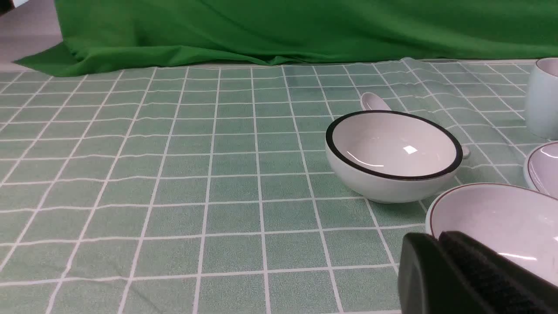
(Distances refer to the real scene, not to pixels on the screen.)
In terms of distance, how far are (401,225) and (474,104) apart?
27.4cm

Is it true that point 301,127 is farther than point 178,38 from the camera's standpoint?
No

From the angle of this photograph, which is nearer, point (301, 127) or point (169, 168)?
point (169, 168)

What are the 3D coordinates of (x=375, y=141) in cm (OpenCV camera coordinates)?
(9.0, -2.0, 37.2)

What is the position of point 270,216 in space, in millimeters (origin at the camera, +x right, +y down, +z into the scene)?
(-8, 47, 334)

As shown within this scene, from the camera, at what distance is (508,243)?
0.30 metres

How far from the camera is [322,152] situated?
0.42m

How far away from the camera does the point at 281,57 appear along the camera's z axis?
62.0cm

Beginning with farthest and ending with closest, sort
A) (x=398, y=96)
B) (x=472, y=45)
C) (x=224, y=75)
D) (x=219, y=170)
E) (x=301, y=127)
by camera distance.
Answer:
(x=472, y=45)
(x=224, y=75)
(x=398, y=96)
(x=301, y=127)
(x=219, y=170)

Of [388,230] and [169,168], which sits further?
[169,168]

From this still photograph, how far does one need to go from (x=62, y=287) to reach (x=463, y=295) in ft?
0.88

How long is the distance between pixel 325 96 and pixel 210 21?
8.50 inches

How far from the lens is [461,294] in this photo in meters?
0.09

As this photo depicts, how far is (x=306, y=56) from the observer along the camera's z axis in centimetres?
62.0

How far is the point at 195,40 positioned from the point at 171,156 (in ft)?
0.89

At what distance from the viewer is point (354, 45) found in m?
0.62

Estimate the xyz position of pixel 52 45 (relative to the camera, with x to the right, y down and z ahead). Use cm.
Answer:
(-37.2, -19.0, 64.6)

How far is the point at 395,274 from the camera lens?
0.935 feet

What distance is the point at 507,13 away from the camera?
0.63m

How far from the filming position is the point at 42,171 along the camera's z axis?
0.38 m

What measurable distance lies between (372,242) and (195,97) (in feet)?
1.03

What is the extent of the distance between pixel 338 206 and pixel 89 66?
16.84 inches

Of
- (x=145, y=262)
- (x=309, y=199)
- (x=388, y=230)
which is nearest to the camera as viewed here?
(x=145, y=262)
